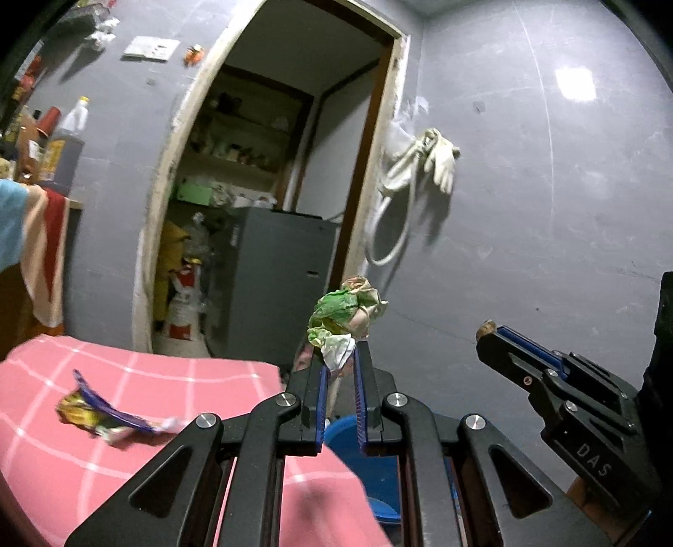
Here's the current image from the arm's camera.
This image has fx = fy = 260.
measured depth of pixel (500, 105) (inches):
23.6
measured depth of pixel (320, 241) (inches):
50.7
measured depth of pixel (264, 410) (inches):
2.9
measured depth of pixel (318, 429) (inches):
2.8
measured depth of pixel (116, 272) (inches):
19.8
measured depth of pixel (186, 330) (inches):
55.7
